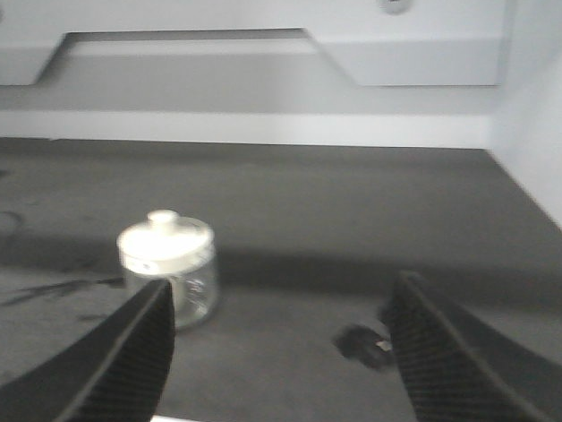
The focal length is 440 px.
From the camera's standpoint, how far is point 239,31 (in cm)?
88.8

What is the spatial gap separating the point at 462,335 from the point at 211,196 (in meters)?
0.643

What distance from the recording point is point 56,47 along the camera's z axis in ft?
3.153

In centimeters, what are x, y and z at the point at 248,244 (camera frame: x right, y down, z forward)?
(-4.2, 4.2, 56.5)

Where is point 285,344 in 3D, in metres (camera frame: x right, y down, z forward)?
(0.003, 0.112, 0.376)

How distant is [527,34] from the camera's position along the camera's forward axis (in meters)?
0.713

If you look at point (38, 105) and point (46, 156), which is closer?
point (46, 156)

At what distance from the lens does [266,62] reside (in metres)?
0.906

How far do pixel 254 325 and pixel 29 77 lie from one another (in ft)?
2.985

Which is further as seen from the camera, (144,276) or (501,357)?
(144,276)

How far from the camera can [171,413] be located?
1.028ft

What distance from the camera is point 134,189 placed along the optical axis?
0.749 m

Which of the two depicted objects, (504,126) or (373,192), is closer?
(373,192)

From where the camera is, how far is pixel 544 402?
0.065 metres

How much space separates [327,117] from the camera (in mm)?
938

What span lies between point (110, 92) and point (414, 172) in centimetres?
69.0

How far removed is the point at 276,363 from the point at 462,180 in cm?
53.1

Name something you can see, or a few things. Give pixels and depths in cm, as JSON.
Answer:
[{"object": "jar", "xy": [167, 269], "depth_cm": 35.5}]
